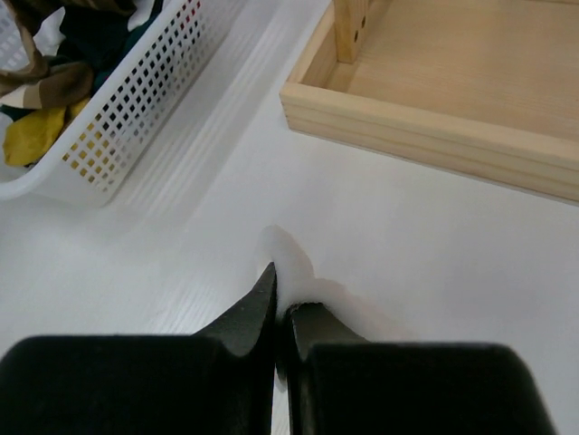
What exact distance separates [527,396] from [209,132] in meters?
0.38

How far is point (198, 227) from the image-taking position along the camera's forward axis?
330 millimetres

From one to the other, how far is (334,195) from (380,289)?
92mm

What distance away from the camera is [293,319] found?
8.8 centimetres

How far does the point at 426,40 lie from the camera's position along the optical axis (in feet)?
1.19

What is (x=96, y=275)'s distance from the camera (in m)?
0.33

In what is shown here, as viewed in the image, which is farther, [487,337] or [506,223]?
[506,223]

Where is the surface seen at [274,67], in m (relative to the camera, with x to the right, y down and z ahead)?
(-0.017, -0.172, 0.398)

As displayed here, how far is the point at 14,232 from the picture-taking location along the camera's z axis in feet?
1.22

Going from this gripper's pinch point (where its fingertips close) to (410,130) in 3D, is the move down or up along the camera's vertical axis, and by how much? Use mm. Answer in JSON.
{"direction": "up", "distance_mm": 91}

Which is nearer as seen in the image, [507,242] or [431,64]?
[507,242]

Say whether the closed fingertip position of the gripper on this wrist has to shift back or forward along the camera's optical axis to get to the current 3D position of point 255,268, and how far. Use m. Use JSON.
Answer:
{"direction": "forward", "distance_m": 0.153}

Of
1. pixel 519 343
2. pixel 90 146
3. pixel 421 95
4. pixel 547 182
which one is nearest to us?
pixel 519 343

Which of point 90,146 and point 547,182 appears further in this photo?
point 90,146

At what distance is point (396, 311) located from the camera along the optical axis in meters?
0.27

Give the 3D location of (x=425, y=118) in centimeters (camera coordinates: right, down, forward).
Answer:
(10.5, -7.8, 27.1)

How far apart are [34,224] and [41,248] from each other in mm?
34

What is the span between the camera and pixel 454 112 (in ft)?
1.06

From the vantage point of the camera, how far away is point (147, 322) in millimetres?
301

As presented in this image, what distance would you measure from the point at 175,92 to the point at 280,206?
183mm

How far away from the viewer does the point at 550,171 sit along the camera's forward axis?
0.25 metres

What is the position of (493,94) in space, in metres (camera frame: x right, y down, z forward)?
(0.187, -0.115, 0.322)

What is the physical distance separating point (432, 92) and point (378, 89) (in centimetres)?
5.1

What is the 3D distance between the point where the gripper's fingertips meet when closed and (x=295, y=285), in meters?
0.03

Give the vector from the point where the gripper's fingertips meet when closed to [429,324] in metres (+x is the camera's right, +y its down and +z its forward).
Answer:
(0.105, 0.056, 0.107)

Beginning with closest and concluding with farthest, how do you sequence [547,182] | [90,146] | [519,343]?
[519,343], [547,182], [90,146]

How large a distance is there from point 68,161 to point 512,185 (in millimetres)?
359
